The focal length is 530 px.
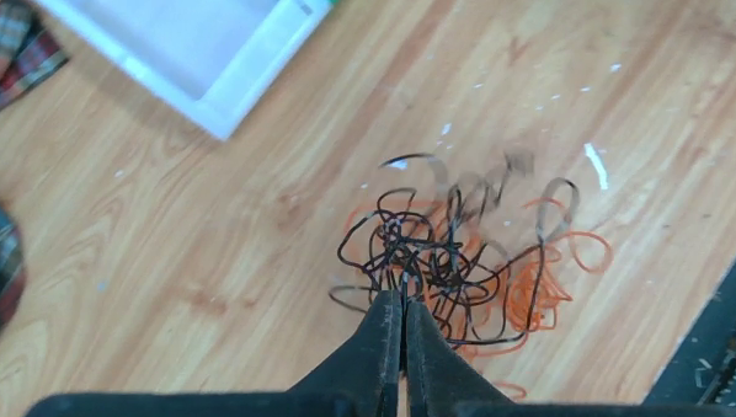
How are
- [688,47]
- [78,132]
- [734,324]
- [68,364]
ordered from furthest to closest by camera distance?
[78,132], [68,364], [688,47], [734,324]

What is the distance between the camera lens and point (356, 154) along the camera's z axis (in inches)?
15.08

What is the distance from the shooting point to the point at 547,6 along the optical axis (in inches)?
14.93

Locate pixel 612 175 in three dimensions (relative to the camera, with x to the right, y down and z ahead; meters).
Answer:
(0.168, -0.023, 0.354)

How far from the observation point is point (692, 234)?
340 mm

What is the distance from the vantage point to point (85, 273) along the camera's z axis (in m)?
0.399

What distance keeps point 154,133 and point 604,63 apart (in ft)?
1.080

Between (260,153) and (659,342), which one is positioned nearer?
(659,342)

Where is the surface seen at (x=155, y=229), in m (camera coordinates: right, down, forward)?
(-0.153, 0.016, 0.396)

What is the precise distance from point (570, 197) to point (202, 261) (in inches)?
10.33

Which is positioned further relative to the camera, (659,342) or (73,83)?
(73,83)

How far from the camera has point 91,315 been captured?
0.393m

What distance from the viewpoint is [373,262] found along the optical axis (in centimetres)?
36.8

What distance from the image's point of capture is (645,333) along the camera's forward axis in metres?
0.335

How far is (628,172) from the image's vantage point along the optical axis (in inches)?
13.89

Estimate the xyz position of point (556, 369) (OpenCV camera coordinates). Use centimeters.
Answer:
(12.6, 10.7, 34.0)

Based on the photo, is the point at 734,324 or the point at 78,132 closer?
the point at 734,324

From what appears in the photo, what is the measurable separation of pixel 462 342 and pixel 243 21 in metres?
0.283

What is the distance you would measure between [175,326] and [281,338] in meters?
0.078

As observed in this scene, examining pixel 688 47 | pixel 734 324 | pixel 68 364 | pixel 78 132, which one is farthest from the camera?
pixel 78 132

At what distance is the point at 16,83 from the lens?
16.68 inches

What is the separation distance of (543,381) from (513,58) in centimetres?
22.5

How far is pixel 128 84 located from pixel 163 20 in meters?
0.055
